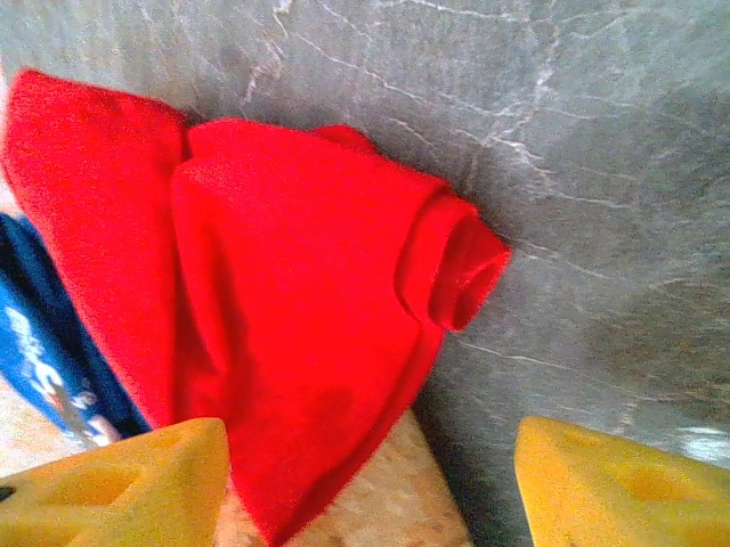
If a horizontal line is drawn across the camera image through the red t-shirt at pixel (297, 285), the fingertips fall below it.
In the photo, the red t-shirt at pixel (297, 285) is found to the left of the gripper.
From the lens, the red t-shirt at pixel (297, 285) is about 5 inches away.
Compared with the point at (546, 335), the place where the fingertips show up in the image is lower.
